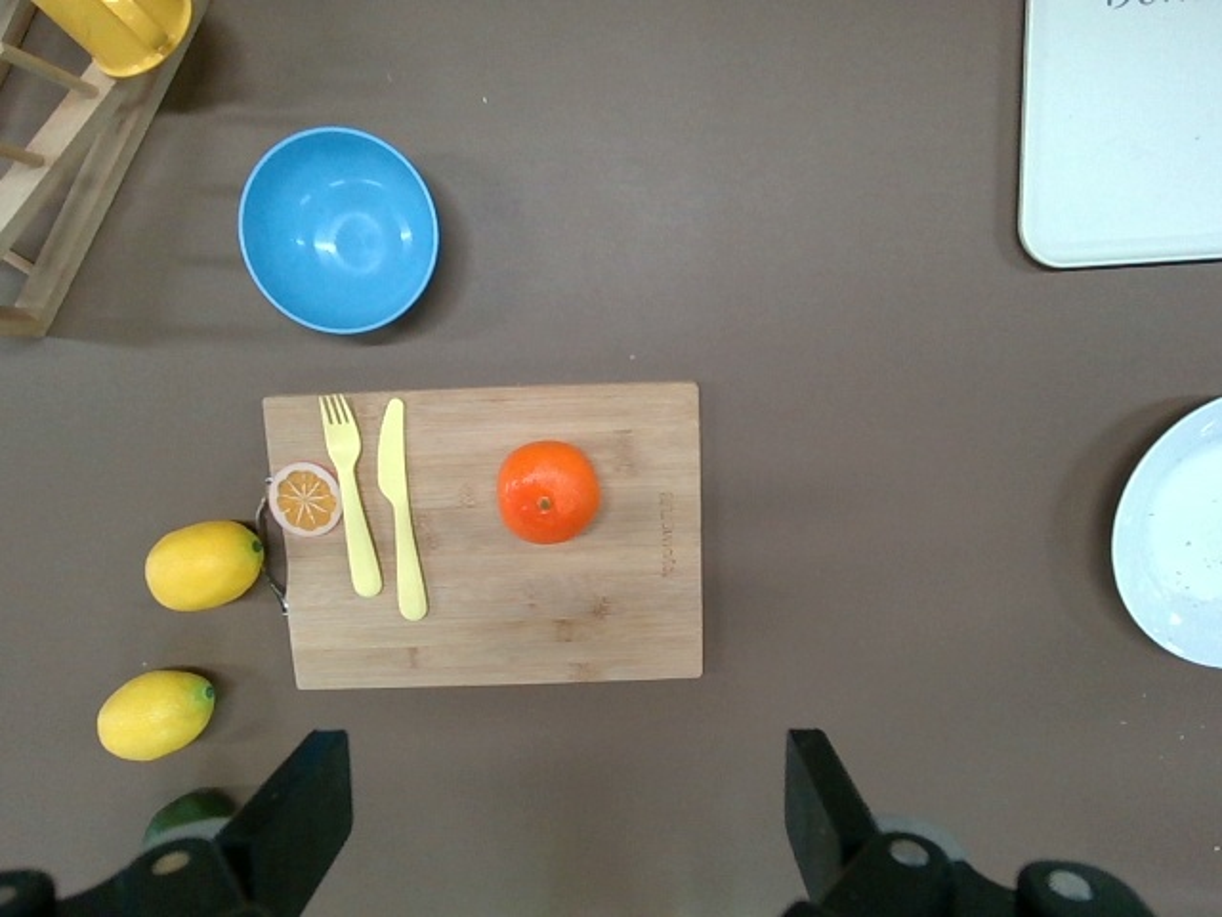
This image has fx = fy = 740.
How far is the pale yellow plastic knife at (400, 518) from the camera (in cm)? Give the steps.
Actual size ≈ 16.6 cm
Edge pixels: (387, 408), (412, 619)
Apparent size = sqrt((412 - 387)^2 + (619 - 408)^2) = 212 px
Distance = focal length * actual size / apparent size = 740 * 16.6 / 212 = 57.9 cm
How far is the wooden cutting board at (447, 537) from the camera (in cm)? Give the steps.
Actual size ≈ 32.3 cm
Edge pixels: (285, 542), (699, 530)
Apparent size = sqrt((699 - 285)^2 + (542 - 530)^2) = 414 px
Distance = focal length * actual size / apparent size = 740 * 32.3 / 414 = 57.7 cm
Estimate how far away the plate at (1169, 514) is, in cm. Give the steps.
Actual size ≈ 17.6 cm
Edge pixels: (1167, 430), (1167, 650)
Apparent size = 650 - 430 = 220 px
Distance = focal length * actual size / apparent size = 740 * 17.6 / 220 = 59.2 cm
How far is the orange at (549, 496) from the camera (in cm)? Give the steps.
Actual size ≈ 7.2 cm
Edge pixels: (549, 442), (549, 543)
Apparent size = 543 - 442 = 101 px
Distance = focal length * actual size / apparent size = 740 * 7.2 / 101 = 52.8 cm
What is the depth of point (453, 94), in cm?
53.1
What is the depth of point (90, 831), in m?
0.63
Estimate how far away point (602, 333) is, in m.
0.56
